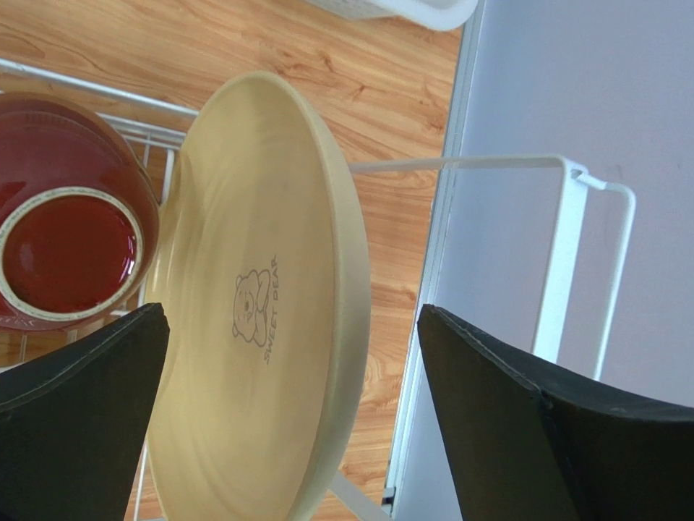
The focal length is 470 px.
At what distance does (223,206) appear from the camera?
231 millimetres

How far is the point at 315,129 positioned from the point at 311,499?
0.106 metres

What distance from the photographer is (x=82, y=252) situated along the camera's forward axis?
7.18 inches

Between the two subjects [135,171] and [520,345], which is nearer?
[135,171]

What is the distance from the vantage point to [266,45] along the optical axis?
35.7 centimetres

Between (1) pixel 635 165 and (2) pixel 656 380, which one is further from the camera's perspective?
(1) pixel 635 165

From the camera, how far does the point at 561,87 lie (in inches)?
17.65

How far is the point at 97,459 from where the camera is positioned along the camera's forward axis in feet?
0.304

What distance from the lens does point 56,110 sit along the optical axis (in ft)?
0.628

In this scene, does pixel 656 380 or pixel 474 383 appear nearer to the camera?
pixel 474 383

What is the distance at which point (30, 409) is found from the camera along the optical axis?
0.225 feet

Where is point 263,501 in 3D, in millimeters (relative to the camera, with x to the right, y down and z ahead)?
(-32, 90, 172)

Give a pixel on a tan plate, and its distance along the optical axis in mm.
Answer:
(262, 314), 200 mm

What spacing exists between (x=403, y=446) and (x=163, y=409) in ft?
0.991

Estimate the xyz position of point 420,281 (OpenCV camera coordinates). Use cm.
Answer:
(7.0, 2.1, 46.5)

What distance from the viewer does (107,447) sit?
0.317 ft

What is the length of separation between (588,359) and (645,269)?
8.2cm

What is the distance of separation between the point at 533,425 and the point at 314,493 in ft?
0.237
